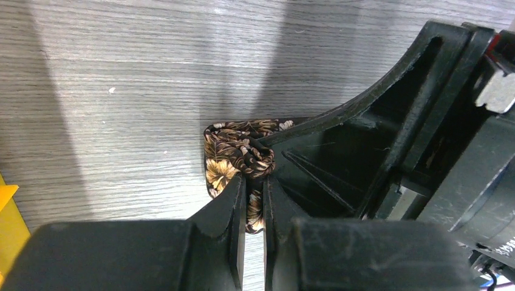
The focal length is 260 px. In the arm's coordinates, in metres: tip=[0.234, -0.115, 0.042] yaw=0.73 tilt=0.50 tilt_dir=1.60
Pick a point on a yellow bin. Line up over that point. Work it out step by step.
Yellow bin: at (15, 234)
Spot straight below the gripper: (253, 178)
Gap right in the picture ≈ -0.124 m
Gap up in the picture ≈ -0.016 m
Picture right, in the arm's axes = (cos(yaw), sin(yaw)) = (cos(0.73), sin(0.73)) = (0.745, 0.667)
Picture up, in the arm's axes = (-sin(yaw), cos(yaw)) = (-0.667, 0.745)
Move = gap right * picture right + gap up * picture up = -0.124 * (0.745, 0.667) + (-0.016) * (-0.667, 0.745) = (-0.082, -0.095) m
Target = tip + move = (0.234, -0.115) + (-0.082, -0.095) = (0.152, -0.210) m
Length of the move = sqrt((-0.082)^2 + (-0.095)^2) = 0.125 m
Already lined up (within 0.02 m)? 0.125 >= 0.02, so no
